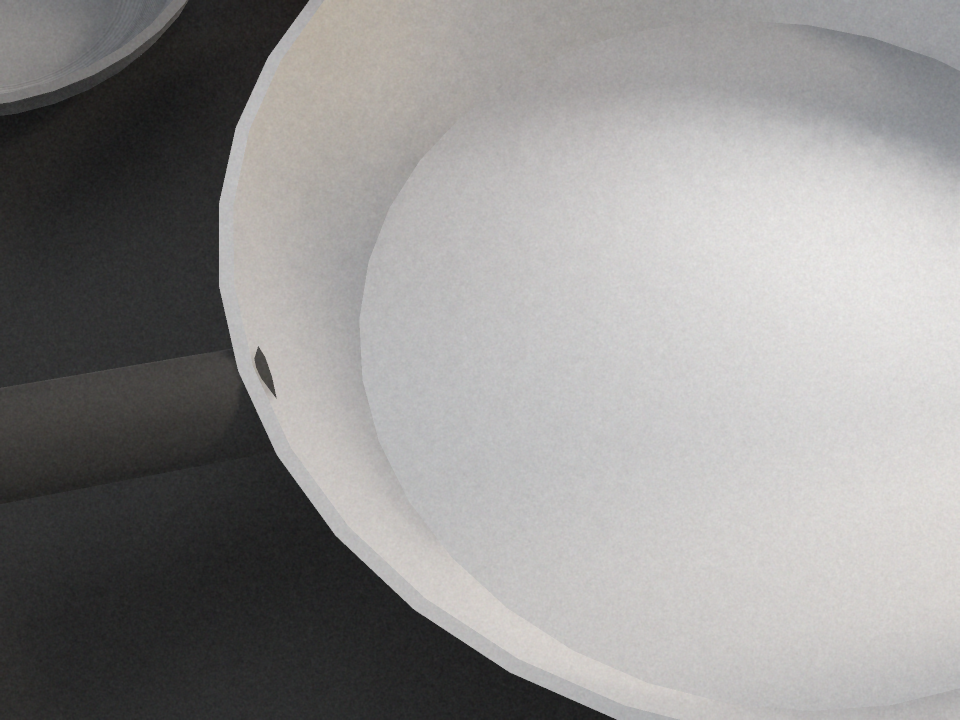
<question>What's the camera's distance to point x=46, y=172?</question>
<answer>0.451 m</answer>
<question>Tell me how far into the scene point x=944, y=369 sits, measured from the camera.</question>
<answer>0.416 m</answer>
<question>Need depth of point x=275, y=394 from the camera.</question>
<answer>0.367 m</answer>
<question>Who's farther from the camera here, point x=437, y=132 or point x=887, y=585?</question>
<answer>point x=437, y=132</answer>
<question>Quick one: depth of point x=228, y=345?</question>
<answer>0.424 m</answer>
